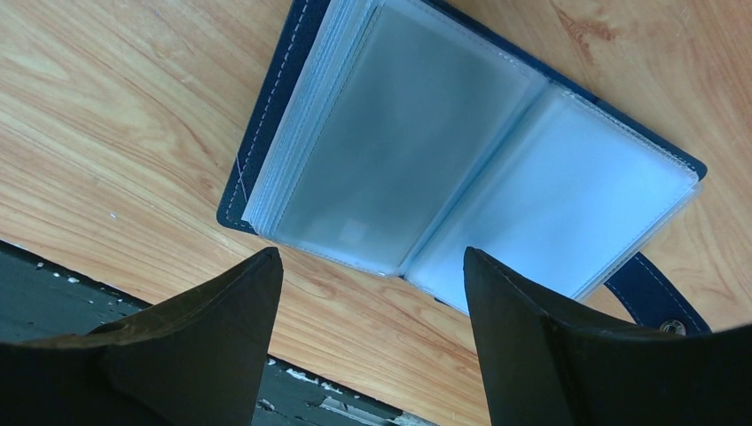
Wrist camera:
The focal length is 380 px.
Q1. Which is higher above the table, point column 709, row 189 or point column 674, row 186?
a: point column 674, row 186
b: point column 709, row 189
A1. a

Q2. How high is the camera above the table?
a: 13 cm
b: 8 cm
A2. a

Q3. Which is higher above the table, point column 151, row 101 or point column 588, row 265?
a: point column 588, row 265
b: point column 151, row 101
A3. a

